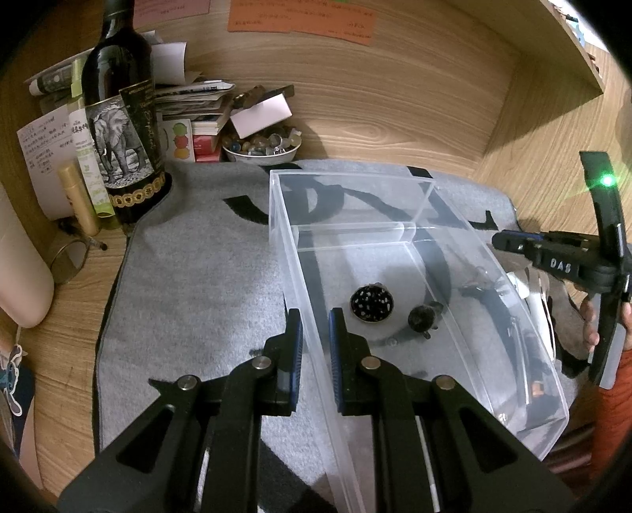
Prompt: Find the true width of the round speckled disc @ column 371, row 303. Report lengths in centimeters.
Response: 3.1 centimeters or so.

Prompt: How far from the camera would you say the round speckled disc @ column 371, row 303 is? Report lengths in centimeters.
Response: It's roughly 17.9 centimeters from the lens.

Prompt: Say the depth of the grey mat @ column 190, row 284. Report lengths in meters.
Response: Its depth is about 0.183 meters.

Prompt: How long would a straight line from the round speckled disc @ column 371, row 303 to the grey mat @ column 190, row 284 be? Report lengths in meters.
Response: About 0.148 meters, straight-line.

